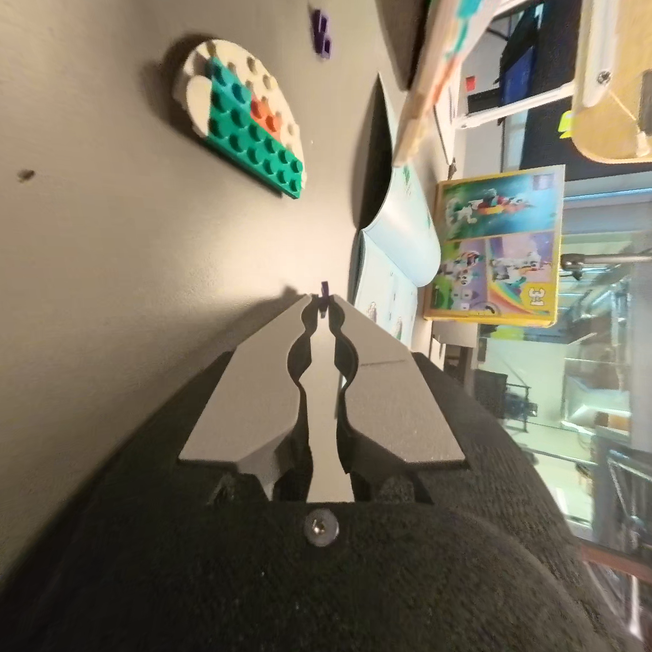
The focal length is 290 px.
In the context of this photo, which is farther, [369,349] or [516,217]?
[516,217]

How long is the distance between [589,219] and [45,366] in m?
5.838

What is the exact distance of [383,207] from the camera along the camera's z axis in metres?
0.194

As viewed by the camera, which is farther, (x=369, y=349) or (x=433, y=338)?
(x=433, y=338)

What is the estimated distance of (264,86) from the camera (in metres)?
0.111

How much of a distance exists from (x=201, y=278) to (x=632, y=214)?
19.311 ft

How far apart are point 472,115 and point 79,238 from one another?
535mm

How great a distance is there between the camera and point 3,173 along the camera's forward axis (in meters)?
0.057

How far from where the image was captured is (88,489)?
0.074m

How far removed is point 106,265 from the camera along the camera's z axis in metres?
0.073

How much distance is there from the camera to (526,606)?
4.2cm

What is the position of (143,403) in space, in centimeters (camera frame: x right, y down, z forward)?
(-5.2, 2.2, 8.4)

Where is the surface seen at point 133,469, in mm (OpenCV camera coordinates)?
(-41, 31, 63)

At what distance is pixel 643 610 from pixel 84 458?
20.674ft

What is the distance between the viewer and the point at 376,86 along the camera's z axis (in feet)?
0.686

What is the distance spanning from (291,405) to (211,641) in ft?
0.145

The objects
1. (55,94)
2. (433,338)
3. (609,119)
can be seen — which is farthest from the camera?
(433,338)

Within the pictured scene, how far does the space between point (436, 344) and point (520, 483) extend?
477 mm

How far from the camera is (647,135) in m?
0.327

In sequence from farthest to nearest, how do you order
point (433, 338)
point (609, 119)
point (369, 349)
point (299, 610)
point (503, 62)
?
point (503, 62)
point (433, 338)
point (609, 119)
point (369, 349)
point (299, 610)

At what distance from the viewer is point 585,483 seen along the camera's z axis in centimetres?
476.2

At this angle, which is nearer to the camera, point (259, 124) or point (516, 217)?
point (259, 124)

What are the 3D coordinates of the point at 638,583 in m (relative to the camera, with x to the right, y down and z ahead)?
(3.805, 3.132, 3.628)
